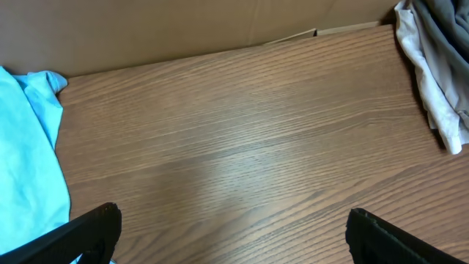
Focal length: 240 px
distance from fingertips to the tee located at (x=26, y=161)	358 millimeters
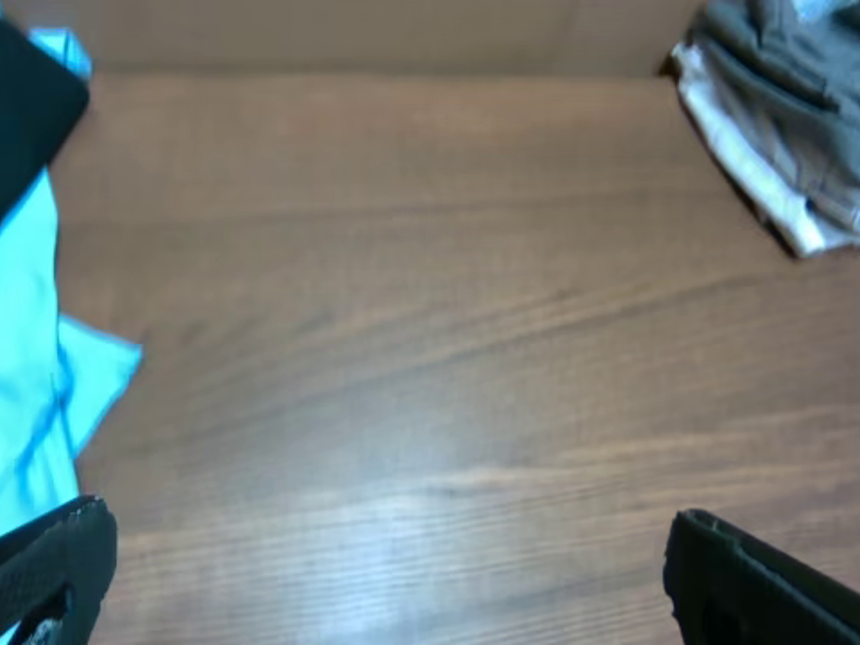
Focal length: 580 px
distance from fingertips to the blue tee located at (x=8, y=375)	307 millimeters
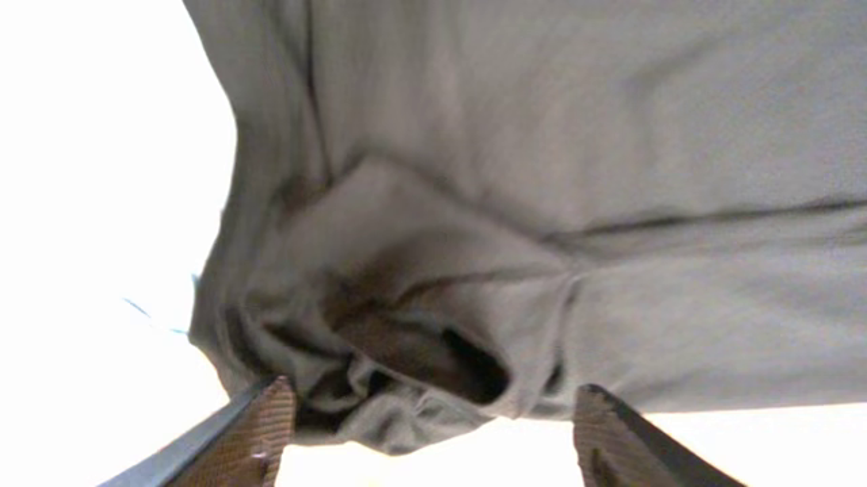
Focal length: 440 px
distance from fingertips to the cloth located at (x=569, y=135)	162 millimeters
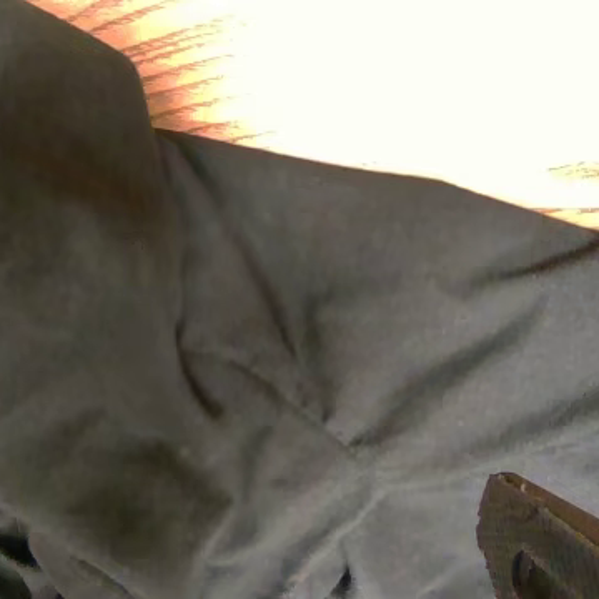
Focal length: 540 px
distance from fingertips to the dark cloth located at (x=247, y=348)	126 millimeters
